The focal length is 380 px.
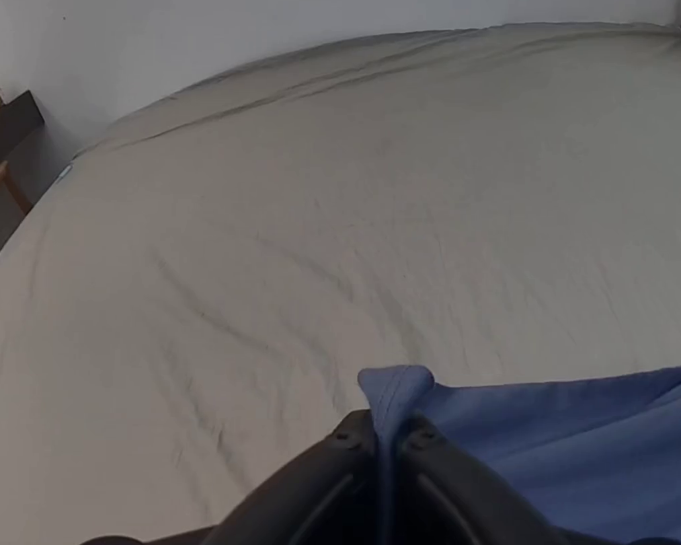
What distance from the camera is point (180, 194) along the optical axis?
0.537 meters

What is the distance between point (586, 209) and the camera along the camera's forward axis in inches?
12.76

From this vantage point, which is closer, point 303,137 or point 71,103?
point 303,137

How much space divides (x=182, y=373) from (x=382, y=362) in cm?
17.1

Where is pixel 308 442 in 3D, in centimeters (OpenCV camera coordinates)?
(-2.4, 11.4, 24.3)

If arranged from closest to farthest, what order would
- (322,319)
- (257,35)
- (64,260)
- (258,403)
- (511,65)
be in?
1. (258,403)
2. (322,319)
3. (64,260)
4. (511,65)
5. (257,35)

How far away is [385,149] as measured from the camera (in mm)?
485

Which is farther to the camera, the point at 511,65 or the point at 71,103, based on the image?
the point at 71,103

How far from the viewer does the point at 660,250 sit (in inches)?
10.43

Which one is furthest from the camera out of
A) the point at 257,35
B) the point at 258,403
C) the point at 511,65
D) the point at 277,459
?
the point at 257,35

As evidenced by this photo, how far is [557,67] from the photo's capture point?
0.594m

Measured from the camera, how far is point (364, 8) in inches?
34.66

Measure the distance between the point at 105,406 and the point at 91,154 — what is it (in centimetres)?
84.1

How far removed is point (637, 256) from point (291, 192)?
0.387 meters

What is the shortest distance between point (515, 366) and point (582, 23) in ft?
3.900

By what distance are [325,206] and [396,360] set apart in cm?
21.4

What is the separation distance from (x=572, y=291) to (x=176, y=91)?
1.169 m

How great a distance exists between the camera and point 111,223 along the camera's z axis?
538 mm

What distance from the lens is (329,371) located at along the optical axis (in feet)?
0.912

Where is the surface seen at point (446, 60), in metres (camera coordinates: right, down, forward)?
(0.219, -0.452, 0.710)

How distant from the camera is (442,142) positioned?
46.8cm

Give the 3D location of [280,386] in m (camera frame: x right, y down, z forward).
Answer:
(-0.046, 0.086, 0.279)

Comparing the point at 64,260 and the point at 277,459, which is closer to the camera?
the point at 277,459
